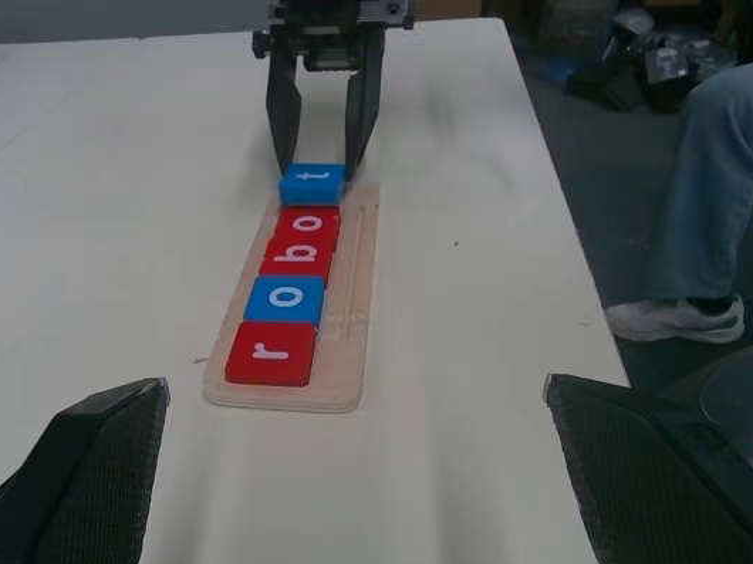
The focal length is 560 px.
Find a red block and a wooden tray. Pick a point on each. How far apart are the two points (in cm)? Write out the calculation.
Red block: pixel (272, 354), depth ≈ 21.3 cm
Wooden tray: pixel (337, 372), depth ≈ 21.1 cm
Gap in the image plane ≈ 2.6 cm
Depth gap = 21.3 - 21.1 = 0.2 cm
Total distance = √(gap in the image plane² + depth gap²) = √(2.6² + 0.2²) = 2.6 cm
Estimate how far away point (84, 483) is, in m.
0.069
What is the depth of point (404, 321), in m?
0.234
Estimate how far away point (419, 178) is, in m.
0.321
